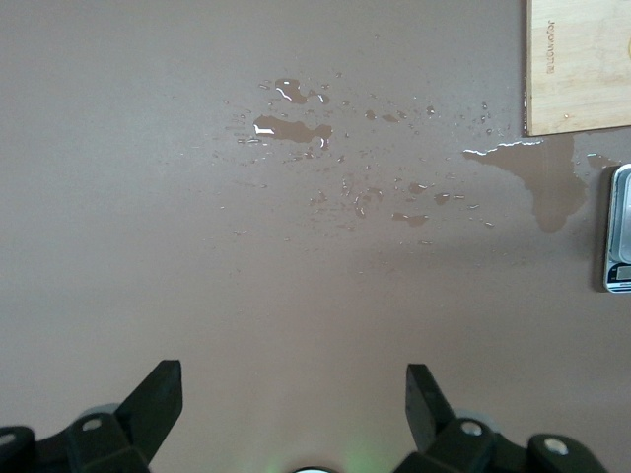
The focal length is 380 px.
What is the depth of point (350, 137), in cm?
57.6
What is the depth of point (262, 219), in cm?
60.3
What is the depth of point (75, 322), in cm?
63.8
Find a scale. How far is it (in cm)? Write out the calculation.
Position in the image: (614, 273)
Opposite edges: (617, 168), (617, 292)
Size in pixels = 292 - 168 = 124 px
Actual size ≈ 19.5 cm
Distance = focal length × actual size / size in pixels = 380 × 19.5 / 124 = 59.8 cm
